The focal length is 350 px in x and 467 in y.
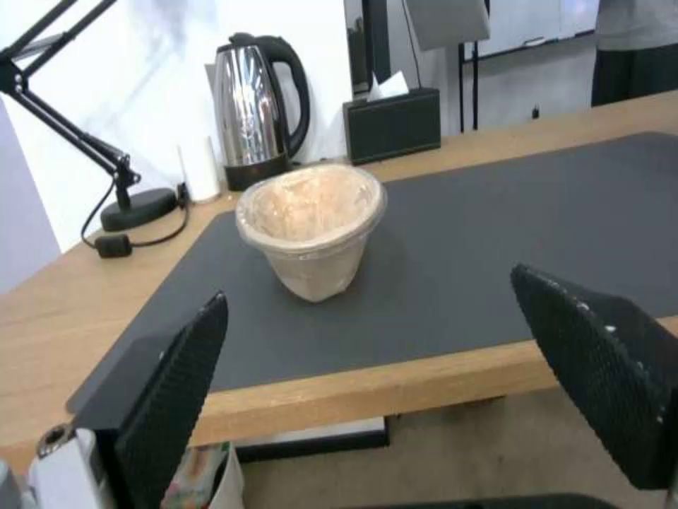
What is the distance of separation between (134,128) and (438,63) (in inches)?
92.18

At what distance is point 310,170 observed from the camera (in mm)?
438

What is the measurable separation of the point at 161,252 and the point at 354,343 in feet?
1.35

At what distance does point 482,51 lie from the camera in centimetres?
247.9

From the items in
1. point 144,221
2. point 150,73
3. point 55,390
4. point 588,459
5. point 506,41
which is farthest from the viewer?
point 506,41

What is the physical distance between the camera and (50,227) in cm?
95.5

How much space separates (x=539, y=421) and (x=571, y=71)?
229.7 cm

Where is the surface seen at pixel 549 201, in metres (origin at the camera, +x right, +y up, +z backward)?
(0.269, 0.053, -0.432)

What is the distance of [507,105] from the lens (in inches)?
108.91

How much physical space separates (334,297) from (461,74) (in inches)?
100.80

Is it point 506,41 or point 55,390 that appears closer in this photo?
point 55,390

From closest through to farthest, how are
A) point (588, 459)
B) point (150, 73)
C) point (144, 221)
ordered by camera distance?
1. point (144, 221)
2. point (150, 73)
3. point (588, 459)

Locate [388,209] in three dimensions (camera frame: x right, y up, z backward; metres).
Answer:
(0.075, 0.053, -0.512)

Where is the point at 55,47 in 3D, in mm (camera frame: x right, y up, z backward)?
(-494, 275, -592)

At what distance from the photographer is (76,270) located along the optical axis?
0.56 metres

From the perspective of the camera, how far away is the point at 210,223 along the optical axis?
62.1cm

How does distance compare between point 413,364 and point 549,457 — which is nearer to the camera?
point 413,364

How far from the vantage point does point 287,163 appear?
30.91 inches

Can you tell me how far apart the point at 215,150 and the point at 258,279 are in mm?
549

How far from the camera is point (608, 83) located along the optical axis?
1053 millimetres

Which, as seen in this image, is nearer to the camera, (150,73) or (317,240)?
(317,240)

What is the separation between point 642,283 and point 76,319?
60.3 cm

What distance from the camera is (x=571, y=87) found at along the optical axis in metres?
2.68
